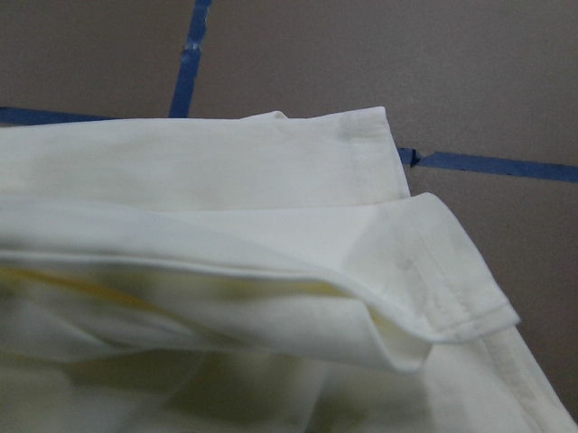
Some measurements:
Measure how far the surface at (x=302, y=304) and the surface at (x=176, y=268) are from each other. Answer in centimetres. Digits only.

4.8

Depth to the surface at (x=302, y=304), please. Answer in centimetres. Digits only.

15.6

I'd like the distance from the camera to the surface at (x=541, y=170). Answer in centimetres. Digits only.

22.3

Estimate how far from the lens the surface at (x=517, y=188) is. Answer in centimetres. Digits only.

21.8

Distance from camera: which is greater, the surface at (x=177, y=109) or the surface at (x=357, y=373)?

surface at (x=177, y=109)

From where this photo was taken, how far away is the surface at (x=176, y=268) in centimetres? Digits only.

15.4

